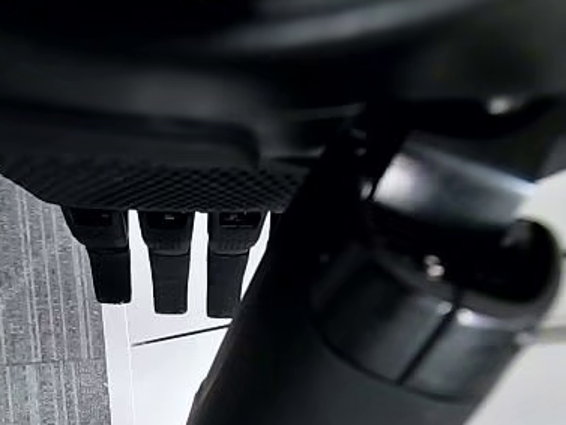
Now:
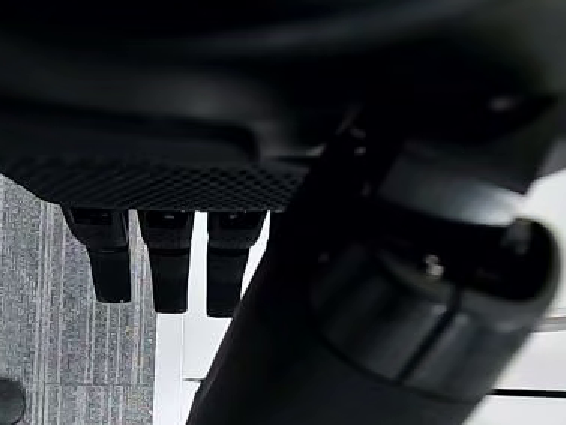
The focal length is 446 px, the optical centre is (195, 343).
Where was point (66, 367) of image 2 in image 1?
[12, 347]
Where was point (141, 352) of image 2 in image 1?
[89, 325]
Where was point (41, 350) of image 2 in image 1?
out of view
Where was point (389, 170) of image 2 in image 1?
on the gripper
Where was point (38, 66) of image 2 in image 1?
on the gripper
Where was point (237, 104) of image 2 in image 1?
on the gripper
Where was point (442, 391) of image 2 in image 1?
on the gripper
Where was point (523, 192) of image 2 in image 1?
on the gripper
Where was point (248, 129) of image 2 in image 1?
on the gripper
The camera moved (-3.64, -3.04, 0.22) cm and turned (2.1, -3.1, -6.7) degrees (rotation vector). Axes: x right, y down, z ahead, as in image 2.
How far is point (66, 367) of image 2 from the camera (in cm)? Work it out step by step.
Match in image 1: (12, 347)
Lens distortion: small
Corrected for the turn = (12, 347) rotated by (-2.1, 3.1, 6.7) degrees = (39, 344)
Disparity in x = 39 - 66 = -27 px
Pixels from centre = 39 - 195 = -156 px
Depth = (focal length · move right - pixels from centre · move ahead) / disparity = (446 · (-3.64) - (-156) · 0.22) / (-27) = (-1623.44 - (-34.32)) / (-27) = -1589.12 / (-27) = 58.9 cm
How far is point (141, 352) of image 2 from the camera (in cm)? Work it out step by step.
Match in image 1: (89, 325)
Lens distortion: small
Corrected for the turn = (89, 325) rotated by (-2.1, 3.1, 6.7) degrees = (116, 331)
Disparity in x = 116 - 141 = -25 px
Pixels from centre = 116 - 195 = -79 px
Depth = (focal length · move right - pixels from centre · move ahead) / disparity = (446 · (-3.64) - (-79) · 0.22) / (-25) = (-1623.44 - (-17.38)) / (-25) = -1606.06 / (-25) = 64.2 cm
